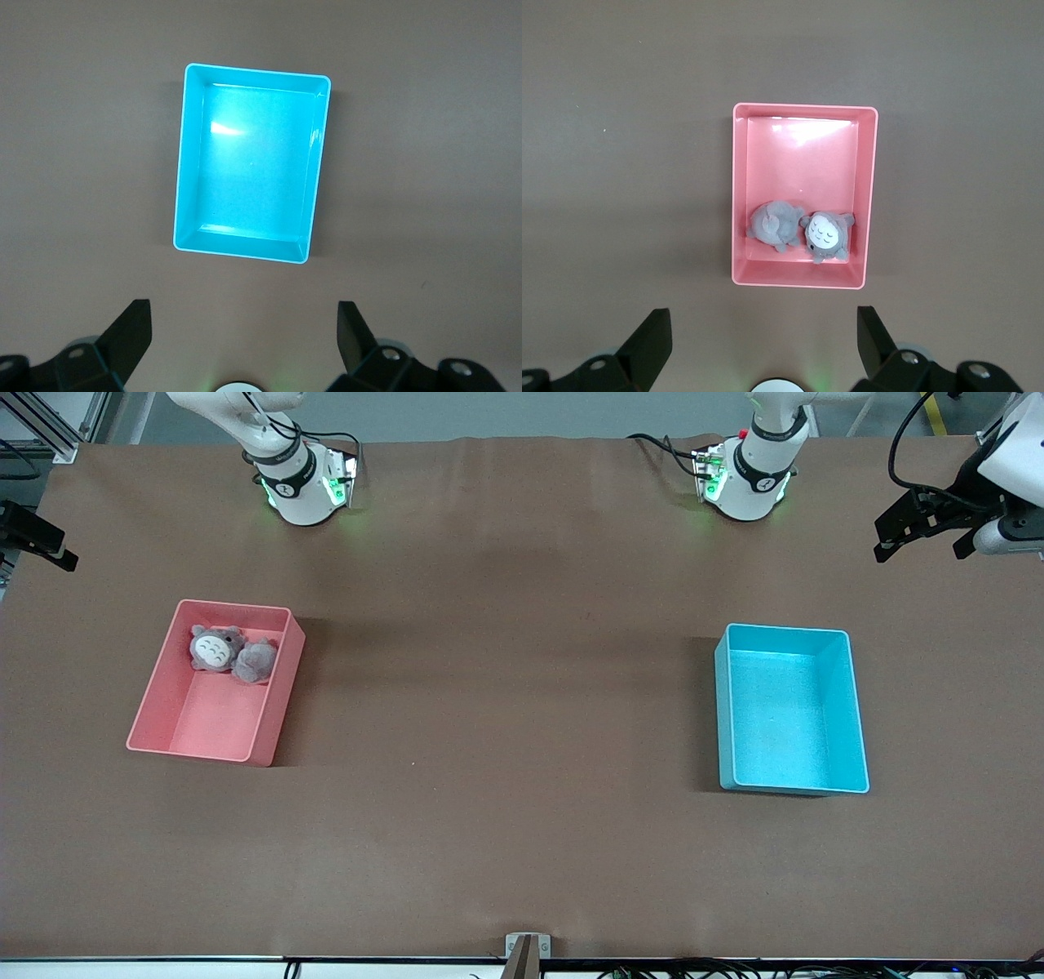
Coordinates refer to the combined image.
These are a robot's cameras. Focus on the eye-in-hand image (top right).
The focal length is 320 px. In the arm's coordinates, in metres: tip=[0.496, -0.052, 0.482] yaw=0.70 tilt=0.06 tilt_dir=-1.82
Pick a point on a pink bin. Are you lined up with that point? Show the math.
Pink bin: pixel (740, 196)
Where the gripper would land: (788, 190)
Offset right in the image ≈ -0.088 m
Offset up in the image ≈ -0.003 m
Image right, in the arm's axes = (cos(yaw), sin(yaw)) = (cos(0.70), sin(0.70)) = (0.765, 0.644)
Image up, in the arm's axes = (-sin(yaw), cos(yaw)) = (-0.644, 0.765)
Move = offset right × image right + offset up × image up = -0.088 × (0.765, 0.644) + (-0.003) × (-0.644, 0.765) = (-0.065, -0.059) m
New position = tip + move = (0.496, -0.052) + (-0.065, -0.059) = (0.431, -0.111) m
Length of the move = √((-0.065)² + (-0.059)²) = 0.088 m
Lined up (within 0.02 m)? 0.088 ≥ 0.02, so no
